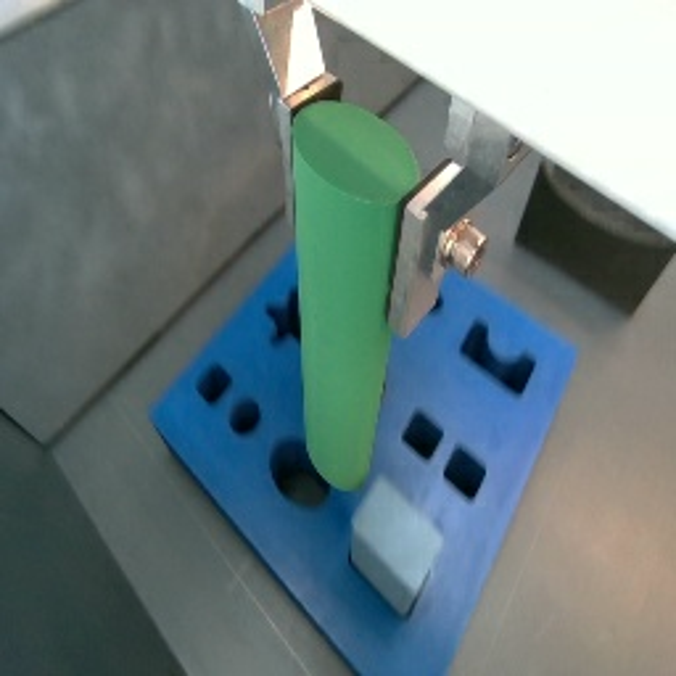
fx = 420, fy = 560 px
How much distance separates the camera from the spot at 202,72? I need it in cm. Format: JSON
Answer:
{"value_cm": 40.1}
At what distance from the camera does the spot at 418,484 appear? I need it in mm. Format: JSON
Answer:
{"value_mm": 269}
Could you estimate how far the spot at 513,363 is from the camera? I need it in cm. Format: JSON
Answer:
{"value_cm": 31.4}
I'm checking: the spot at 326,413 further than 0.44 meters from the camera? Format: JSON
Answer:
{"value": false}
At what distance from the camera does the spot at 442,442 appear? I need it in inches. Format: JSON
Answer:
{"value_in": 11.1}
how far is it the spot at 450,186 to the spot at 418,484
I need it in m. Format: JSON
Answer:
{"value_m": 0.195}
